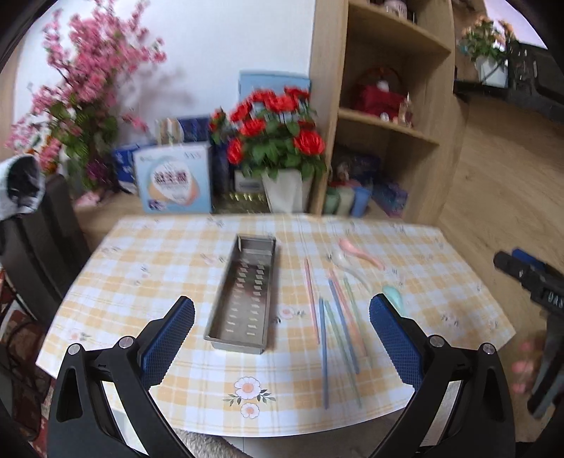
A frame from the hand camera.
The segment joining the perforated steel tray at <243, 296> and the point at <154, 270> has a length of 22.3 cm.
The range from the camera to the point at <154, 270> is 44.0 cm.
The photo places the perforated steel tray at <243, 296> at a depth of 41.6 cm.
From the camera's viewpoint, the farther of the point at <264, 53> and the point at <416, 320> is the point at <264, 53>.
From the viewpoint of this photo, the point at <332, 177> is 82.6 cm away.
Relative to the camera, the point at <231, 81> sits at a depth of 72.0 cm.
